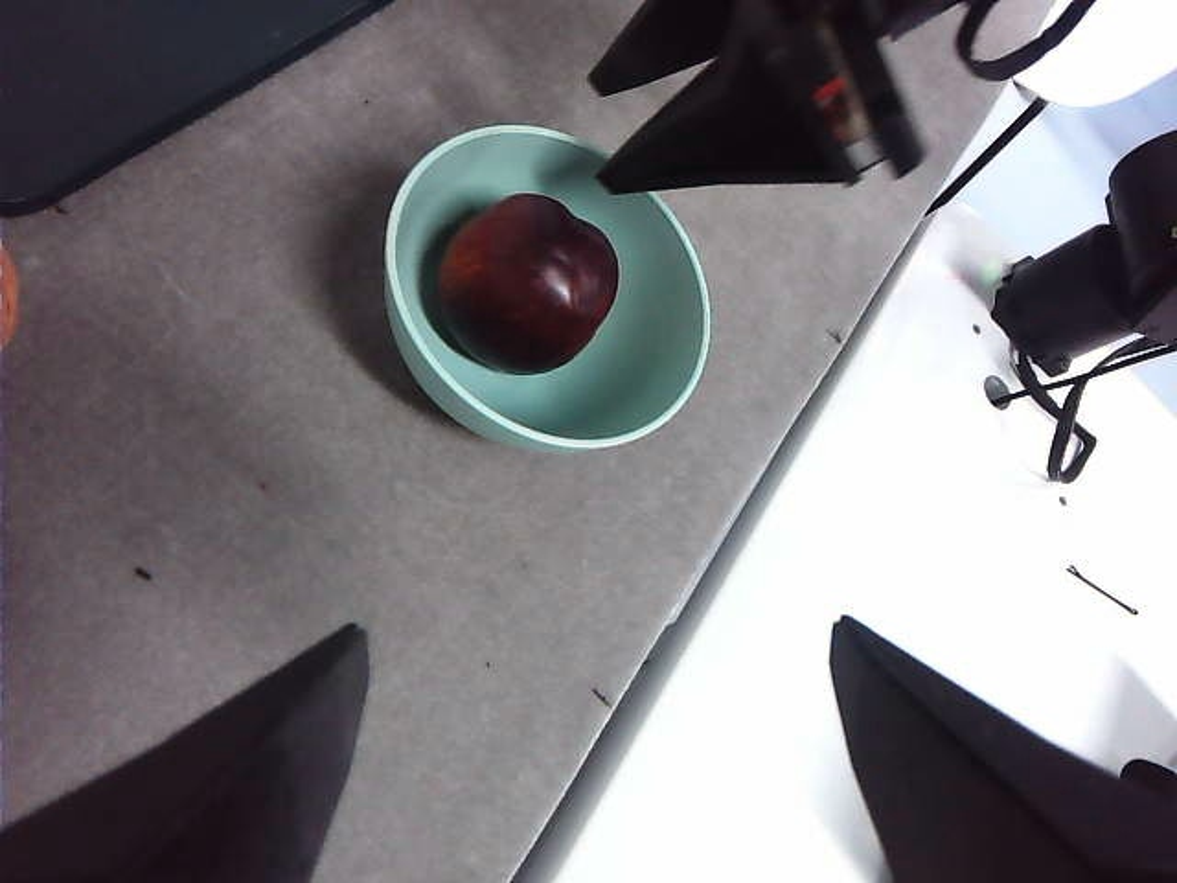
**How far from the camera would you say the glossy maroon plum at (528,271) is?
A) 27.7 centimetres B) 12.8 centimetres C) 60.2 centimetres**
A

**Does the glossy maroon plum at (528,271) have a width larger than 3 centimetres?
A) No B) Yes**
B

